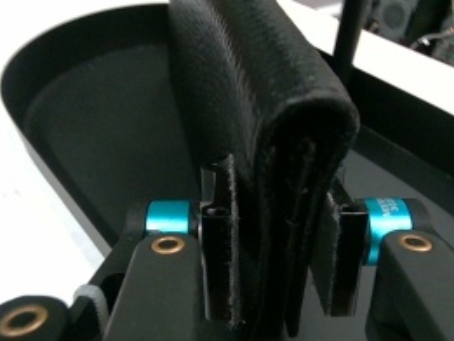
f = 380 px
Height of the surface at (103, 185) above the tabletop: 0 mm.
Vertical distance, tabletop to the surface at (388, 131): 20 mm.
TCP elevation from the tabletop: 45 mm.
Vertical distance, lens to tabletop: 131 mm.
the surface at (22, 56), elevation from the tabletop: 30 mm.
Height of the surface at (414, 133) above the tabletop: 26 mm.
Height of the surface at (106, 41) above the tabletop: 17 mm.
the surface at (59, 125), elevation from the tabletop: 0 mm.
